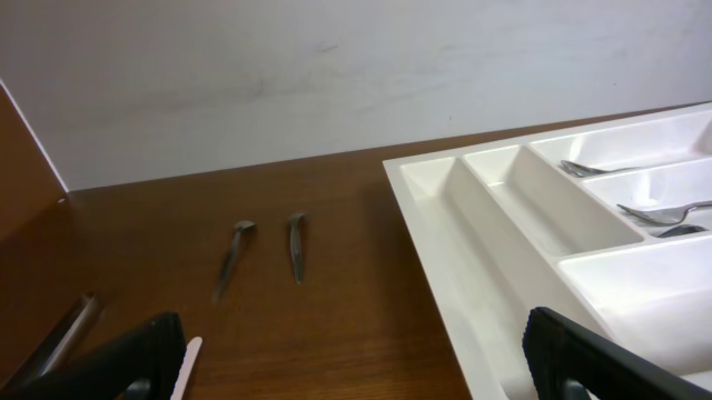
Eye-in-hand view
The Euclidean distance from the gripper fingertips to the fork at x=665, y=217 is 0.407 metres.
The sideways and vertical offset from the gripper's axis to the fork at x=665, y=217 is 0.309 metres right and 0.100 metres down.
